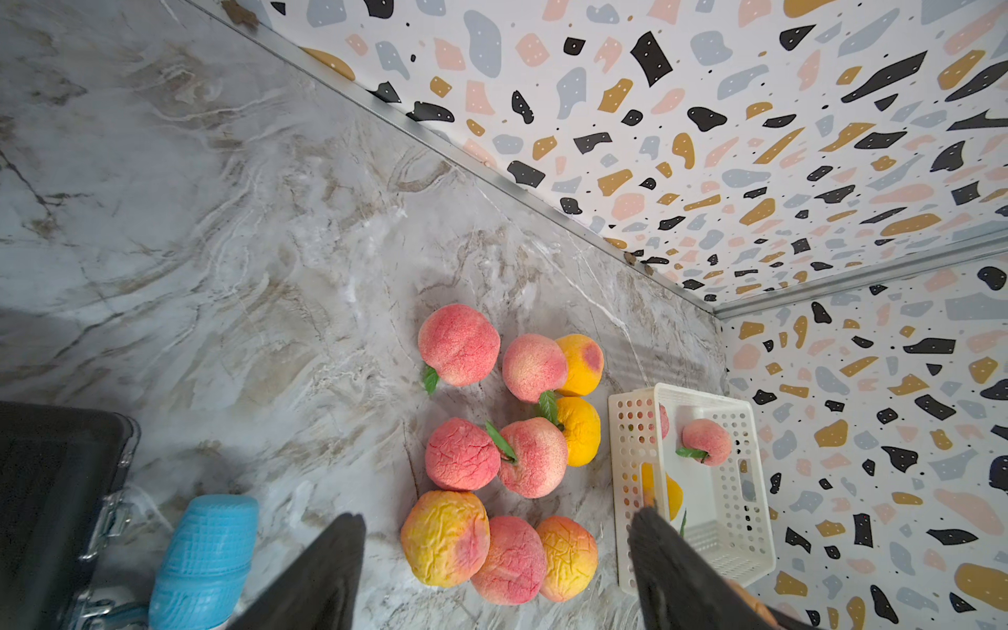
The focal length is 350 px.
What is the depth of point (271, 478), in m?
0.259
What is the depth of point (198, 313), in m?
0.252
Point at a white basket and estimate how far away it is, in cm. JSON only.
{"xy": [730, 536], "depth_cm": 62.6}
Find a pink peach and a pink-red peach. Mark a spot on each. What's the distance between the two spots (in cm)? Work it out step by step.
Pink peach: at (533, 357), depth ≈ 36.3 cm
Pink-red peach: at (460, 339), depth ≈ 31.1 cm
Gap in the image plane ≈ 7.2 cm
Depth gap = 36.3 - 31.1 = 5.2 cm
Distance = √(gap in the image plane² + depth gap²) = √(7.2² + 5.2²) = 8.9 cm
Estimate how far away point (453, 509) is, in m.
0.279
